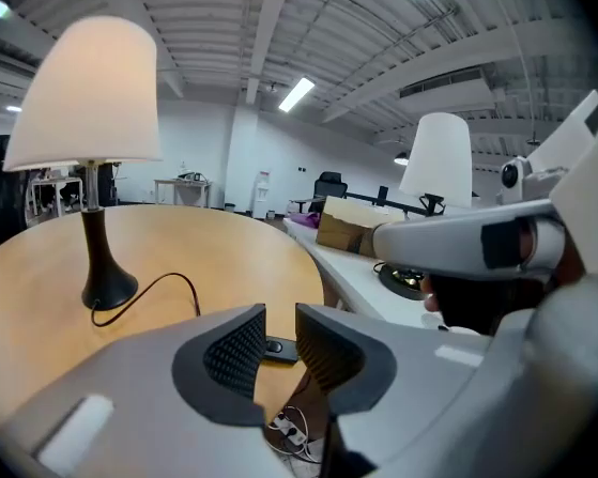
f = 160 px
Prompt: distance from camera to point x=249, y=185?
Response: I'd estimate 3.58 meters.

Prompt: How far does point x=156, y=172 lie from the point of view of this shot?
Response: 2.67 meters, roughly.

Prompt: Camera-to-point x=319, y=186 range?
Response: I'd estimate 2.41 meters.

Prompt: Tell me the distance from the viewpoint to point x=201, y=183.
Response: Roughly 2.49 meters from the viewpoint.

Prompt: how far away is point x=385, y=293 from the camera in this shot
Response: Looks like 0.32 meters.

